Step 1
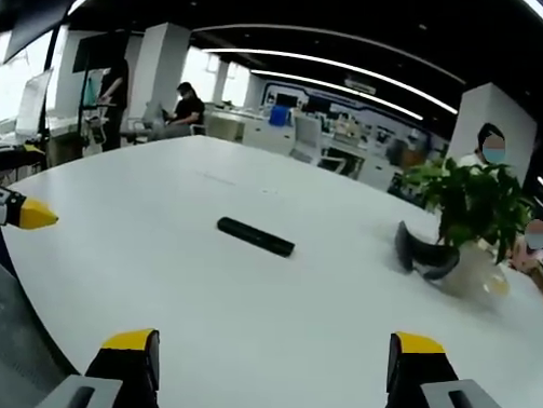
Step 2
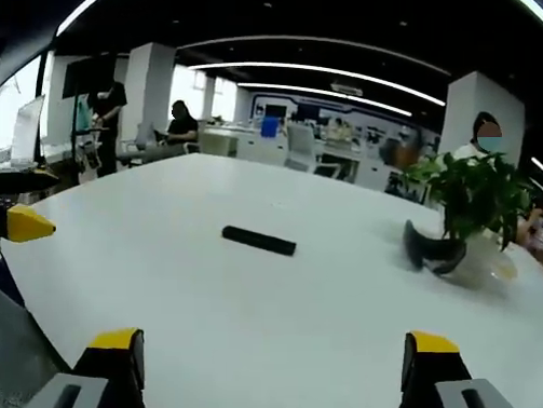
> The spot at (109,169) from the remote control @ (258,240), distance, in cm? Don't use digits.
two hundred forty-eight centimetres
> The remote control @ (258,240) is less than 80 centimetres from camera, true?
yes
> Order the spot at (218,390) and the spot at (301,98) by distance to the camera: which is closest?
the spot at (218,390)
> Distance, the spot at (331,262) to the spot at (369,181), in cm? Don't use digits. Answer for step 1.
two hundred forty-five centimetres
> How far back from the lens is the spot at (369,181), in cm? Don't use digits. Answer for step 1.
two hundred fifty-seven centimetres
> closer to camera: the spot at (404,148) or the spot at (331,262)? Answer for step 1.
the spot at (331,262)
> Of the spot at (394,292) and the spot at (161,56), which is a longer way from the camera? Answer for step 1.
the spot at (161,56)
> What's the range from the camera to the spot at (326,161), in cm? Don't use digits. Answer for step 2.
two hundred sixty-nine centimetres
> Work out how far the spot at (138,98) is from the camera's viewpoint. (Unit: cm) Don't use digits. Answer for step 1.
three hundred sixteen centimetres
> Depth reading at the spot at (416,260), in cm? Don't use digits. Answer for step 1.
forty-three centimetres
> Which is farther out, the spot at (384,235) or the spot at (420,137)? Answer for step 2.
the spot at (420,137)
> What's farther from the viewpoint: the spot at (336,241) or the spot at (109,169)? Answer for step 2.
the spot at (109,169)
